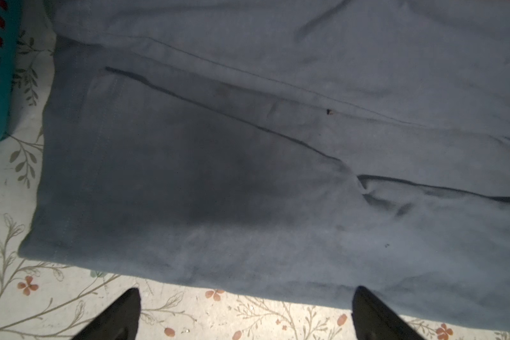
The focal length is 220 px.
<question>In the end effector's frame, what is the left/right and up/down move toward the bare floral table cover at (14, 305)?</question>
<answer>158 mm to the left, then 53 mm down.</answer>
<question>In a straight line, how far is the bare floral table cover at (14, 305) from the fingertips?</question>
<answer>Roughly 171 mm.</answer>
